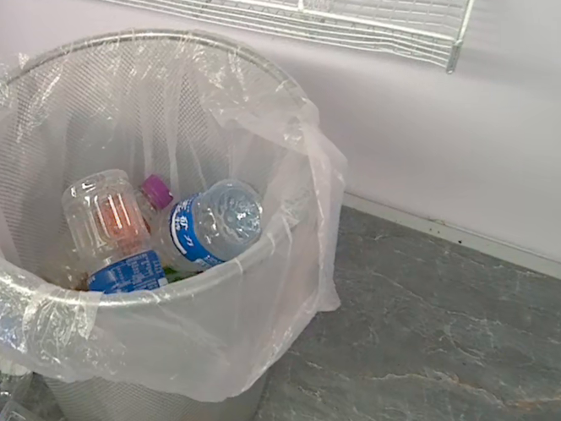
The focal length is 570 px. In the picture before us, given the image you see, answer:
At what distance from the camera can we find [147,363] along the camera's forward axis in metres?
0.309

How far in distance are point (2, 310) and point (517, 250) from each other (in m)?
0.579

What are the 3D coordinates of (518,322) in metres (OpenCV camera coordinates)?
(0.210, 0.097, 0.657)

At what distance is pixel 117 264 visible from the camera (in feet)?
1.489

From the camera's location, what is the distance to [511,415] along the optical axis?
595 mm

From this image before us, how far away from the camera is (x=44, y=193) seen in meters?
0.478

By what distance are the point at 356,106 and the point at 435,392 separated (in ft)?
0.924

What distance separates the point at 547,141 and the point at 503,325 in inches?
6.69

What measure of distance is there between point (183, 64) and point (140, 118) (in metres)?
0.068

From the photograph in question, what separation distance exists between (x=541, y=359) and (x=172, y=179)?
1.205ft

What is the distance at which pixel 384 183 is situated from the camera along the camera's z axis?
743 millimetres

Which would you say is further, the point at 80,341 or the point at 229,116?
the point at 229,116

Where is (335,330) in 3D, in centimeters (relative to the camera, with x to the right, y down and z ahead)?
(4.5, 11.0, 63.0)

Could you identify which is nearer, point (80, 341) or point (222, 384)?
point (80, 341)

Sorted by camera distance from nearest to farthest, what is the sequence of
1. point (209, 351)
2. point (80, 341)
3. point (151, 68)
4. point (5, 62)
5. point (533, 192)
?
point (80, 341)
point (209, 351)
point (5, 62)
point (151, 68)
point (533, 192)

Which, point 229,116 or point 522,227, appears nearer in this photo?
point 229,116

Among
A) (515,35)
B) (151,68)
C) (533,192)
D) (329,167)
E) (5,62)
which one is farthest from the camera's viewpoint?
(533,192)

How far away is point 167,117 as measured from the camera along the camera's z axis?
1.646 feet

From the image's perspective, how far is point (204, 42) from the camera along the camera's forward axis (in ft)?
1.510

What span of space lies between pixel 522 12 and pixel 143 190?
364mm

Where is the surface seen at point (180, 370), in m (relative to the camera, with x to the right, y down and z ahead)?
(-0.057, 0.083, 0.322)

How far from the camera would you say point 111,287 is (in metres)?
0.444

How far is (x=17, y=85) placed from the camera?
42.1 cm
